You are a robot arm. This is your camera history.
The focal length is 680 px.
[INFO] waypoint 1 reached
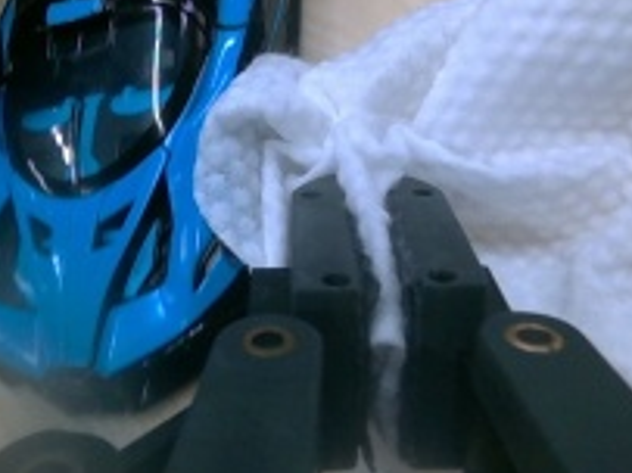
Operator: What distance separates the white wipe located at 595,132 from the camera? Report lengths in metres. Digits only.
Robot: 0.092
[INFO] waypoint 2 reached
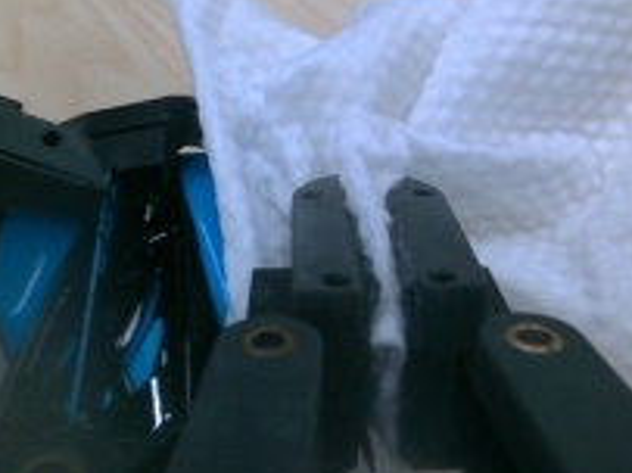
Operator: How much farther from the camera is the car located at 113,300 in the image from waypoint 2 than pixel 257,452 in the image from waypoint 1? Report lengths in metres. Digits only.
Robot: 0.048
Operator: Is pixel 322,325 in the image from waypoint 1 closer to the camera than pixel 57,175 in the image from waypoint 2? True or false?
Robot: true
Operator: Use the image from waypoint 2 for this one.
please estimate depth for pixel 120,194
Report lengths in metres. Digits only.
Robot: 0.109
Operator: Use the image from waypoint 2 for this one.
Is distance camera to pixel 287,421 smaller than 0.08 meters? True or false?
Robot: true
